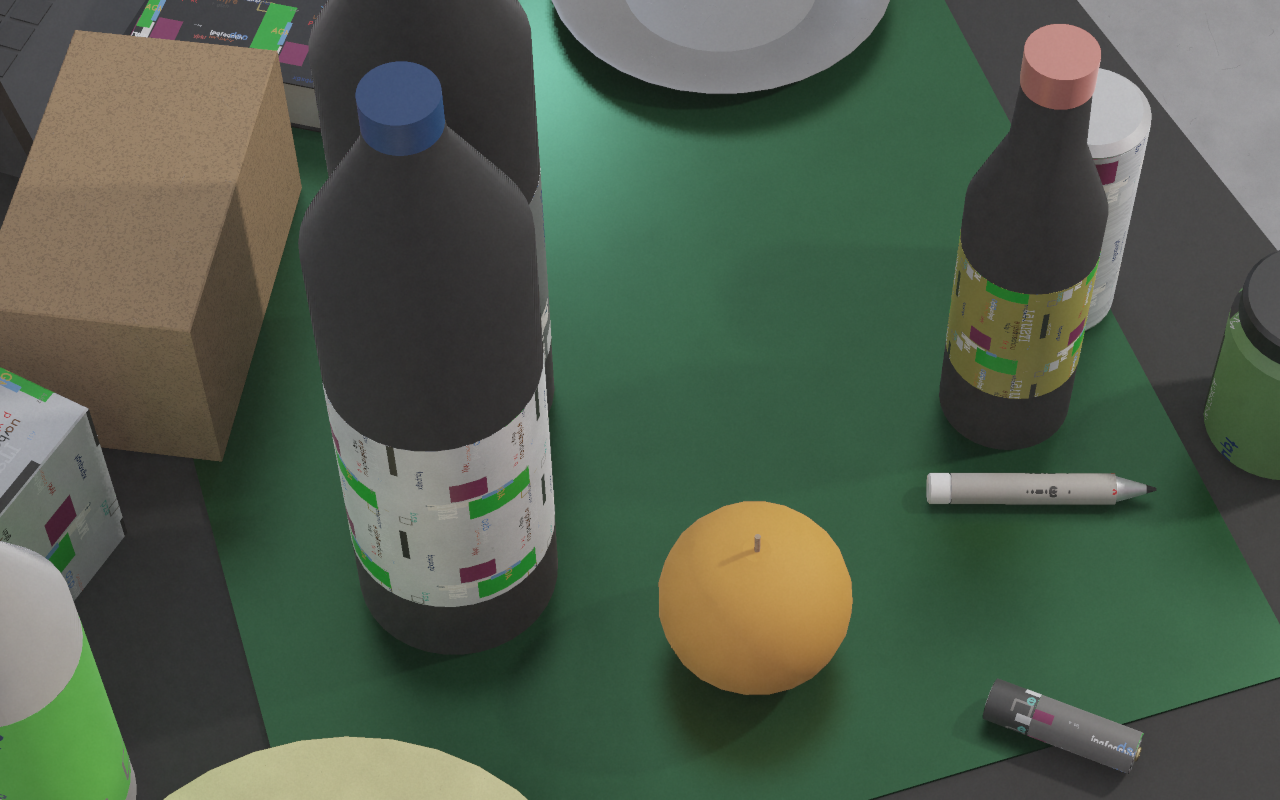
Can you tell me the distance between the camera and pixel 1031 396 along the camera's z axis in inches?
46.33

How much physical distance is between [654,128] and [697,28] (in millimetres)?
68

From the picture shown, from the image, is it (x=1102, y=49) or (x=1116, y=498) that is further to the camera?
(x=1102, y=49)

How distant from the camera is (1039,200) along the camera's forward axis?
1.082 metres

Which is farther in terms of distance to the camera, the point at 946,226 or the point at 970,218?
the point at 946,226

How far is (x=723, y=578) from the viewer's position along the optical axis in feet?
3.564

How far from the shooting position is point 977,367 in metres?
1.170

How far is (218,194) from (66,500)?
0.153 metres

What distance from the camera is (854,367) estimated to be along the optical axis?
1238 millimetres

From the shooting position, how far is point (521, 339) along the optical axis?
3.289 feet

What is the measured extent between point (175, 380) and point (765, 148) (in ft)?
1.078

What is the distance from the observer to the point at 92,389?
117.8 centimetres

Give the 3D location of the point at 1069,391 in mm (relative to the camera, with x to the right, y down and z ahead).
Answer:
(194, -4, 1198)

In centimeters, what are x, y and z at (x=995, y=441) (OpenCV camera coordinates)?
(16.1, 1.9, 120.6)

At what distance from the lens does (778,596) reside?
108.3cm

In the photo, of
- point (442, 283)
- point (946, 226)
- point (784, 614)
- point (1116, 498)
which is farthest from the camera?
point (946, 226)

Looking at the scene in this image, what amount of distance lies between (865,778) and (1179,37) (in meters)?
1.468
